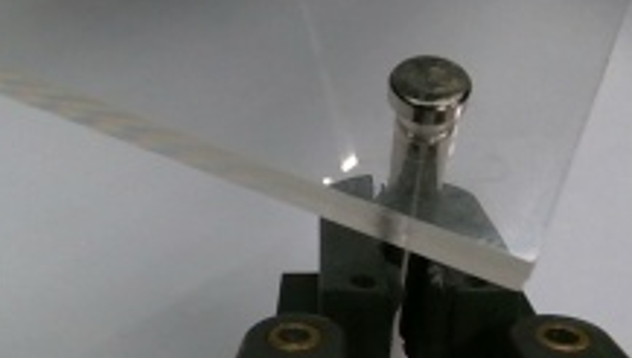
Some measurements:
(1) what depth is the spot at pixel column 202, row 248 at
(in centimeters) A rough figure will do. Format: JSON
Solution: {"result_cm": 14}
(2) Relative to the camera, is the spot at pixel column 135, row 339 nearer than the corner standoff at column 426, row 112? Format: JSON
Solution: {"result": false}
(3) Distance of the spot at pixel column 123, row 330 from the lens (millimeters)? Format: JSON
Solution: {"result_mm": 128}
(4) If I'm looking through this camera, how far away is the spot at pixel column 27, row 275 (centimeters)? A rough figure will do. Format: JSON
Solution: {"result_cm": 13}
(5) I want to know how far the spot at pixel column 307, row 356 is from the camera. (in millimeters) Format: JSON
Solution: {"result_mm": 67}
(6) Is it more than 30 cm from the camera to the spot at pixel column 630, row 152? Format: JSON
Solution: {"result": false}
